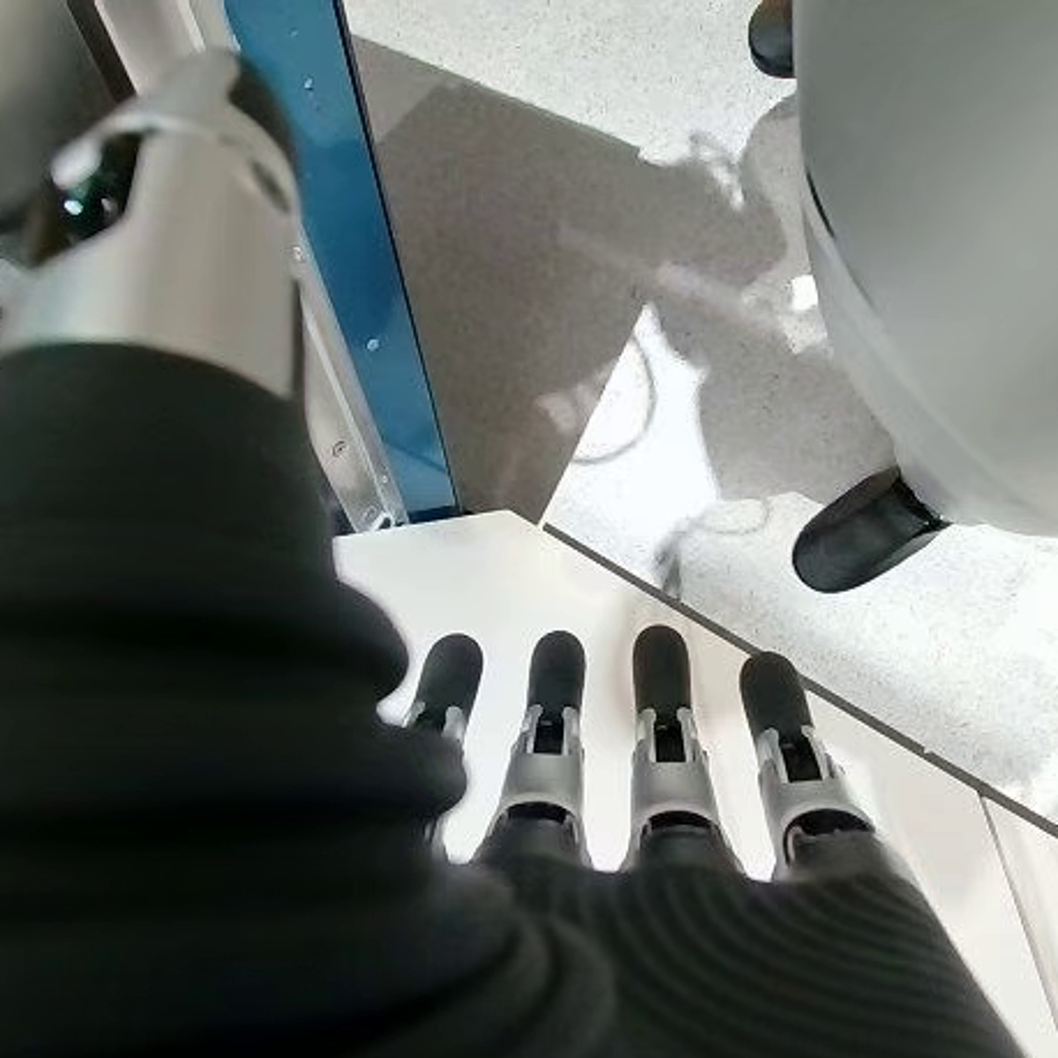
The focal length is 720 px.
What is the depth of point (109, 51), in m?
0.233
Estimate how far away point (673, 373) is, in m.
0.630
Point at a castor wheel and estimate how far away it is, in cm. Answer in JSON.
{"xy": [874, 525], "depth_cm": 54.4}
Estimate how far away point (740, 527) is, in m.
0.615
